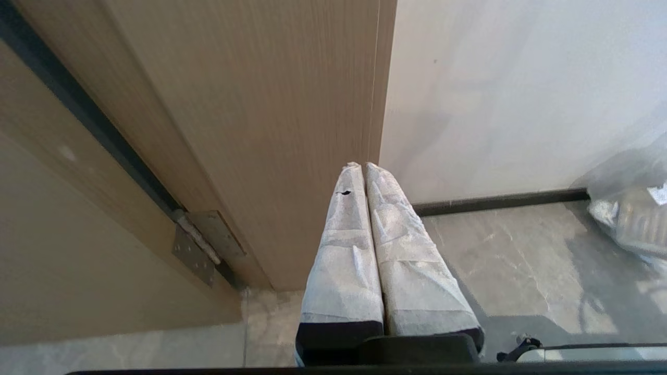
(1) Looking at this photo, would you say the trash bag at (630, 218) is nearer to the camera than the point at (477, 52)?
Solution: No.
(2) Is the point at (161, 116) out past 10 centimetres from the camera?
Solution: Yes.
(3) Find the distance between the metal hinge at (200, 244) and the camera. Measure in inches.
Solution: It's roughly 20.4 inches from the lens.
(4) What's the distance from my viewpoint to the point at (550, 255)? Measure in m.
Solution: 0.760 metres.
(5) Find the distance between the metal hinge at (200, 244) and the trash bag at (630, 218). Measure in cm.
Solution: ~84.3 centimetres
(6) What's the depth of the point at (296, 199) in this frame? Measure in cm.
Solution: Depth: 43.1 centimetres.
